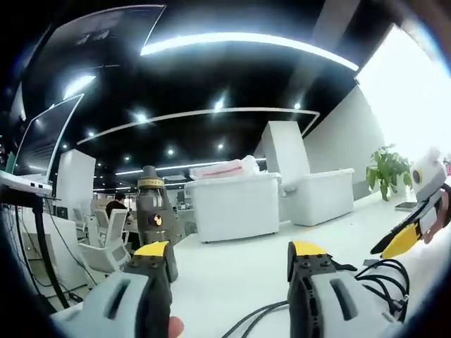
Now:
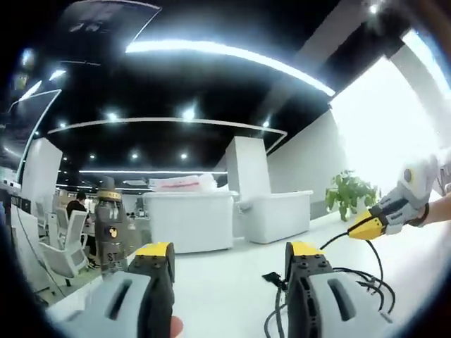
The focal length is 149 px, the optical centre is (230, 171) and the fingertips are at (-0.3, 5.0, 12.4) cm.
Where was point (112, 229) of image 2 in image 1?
[156, 216]
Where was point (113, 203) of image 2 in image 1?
[156, 191]
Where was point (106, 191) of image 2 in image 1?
[148, 179]
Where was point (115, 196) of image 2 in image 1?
[158, 183]
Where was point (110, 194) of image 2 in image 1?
[152, 182]
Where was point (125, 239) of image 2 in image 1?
[171, 227]
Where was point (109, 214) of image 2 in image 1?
[153, 202]
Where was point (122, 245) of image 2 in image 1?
[168, 233]
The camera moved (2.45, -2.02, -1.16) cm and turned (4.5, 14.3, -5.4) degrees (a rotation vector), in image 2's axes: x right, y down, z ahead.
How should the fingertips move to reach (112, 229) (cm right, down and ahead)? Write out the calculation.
In image 1: (156, 216)
Lens distortion: too large to triangulate
Depth ≈ 20.2 cm
Right of the camera ≈ -22.8 cm
Down from the camera ≈ 11.1 cm
From the fingertips = (right, down, depth) − fingertips = (-22.8, 11.1, 20.2) − (-0.3, 5.0, 12.4) = (-22.5, 6.1, 7.8) cm
Between the fingers? no
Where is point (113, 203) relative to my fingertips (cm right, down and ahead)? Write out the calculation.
In image 1: (156, 191)
Lens distortion: too large to triangulate
Depth ≈ 22.9 cm
Right of the camera ≈ -24.1 cm
Down from the camera ≈ 6.6 cm
From the fingertips = (right, down, depth) − fingertips = (-24.1, 6.6, 22.9) − (-0.3, 5.0, 12.4) = (-23.8, 1.6, 10.5) cm
Between the fingers? no
